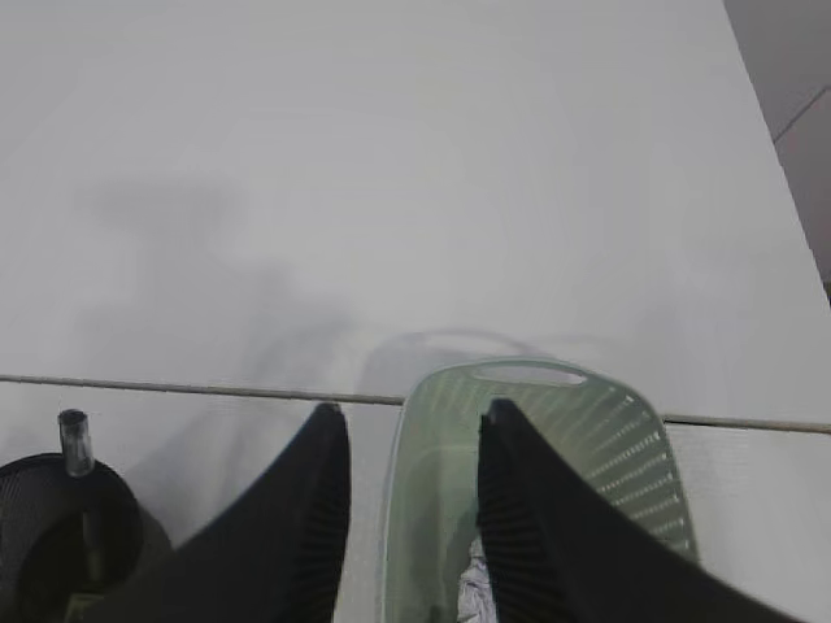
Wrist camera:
> so is the basket seen at [600, 439] left of the tool tip or what
No.
> How big is the sideways gap from the hand to the pen holder seen at [59, 521], and which way?
Close to 0.19 metres left.
> Estimate how much forward motion is left before the fingertips draw level with the pen holder seen at [59, 521].
Still 0.17 metres.
> How deep is the basket seen at [600, 439] relative to the fingertips, in the gripper's pointing direction?
I'd say 0.21 metres.
> Looking at the wrist camera feed, what's the up/down separation between the pen holder seen at [59, 521] and the gripper's pointing line?
Roughly 0.19 metres down.
